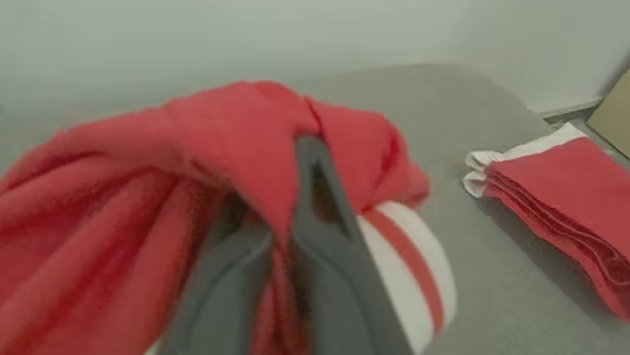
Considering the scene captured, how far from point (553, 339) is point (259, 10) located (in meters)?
0.41

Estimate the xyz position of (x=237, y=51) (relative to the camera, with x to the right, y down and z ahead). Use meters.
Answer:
(-0.085, -0.140, 0.598)

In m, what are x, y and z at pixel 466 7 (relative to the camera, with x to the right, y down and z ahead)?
(0.222, -0.249, 0.796)

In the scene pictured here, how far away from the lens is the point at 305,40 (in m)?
0.65

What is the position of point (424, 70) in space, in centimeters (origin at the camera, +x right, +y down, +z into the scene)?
(12.4, -12.0, 61.6)

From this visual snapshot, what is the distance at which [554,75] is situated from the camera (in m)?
1.10

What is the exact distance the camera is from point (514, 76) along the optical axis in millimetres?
1006

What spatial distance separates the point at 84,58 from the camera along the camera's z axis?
0.49 m

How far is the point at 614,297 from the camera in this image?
36.5 centimetres

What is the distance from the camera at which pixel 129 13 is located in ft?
1.61

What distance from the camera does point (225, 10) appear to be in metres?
0.55

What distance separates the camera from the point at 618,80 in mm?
1278

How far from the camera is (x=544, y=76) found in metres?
1.07
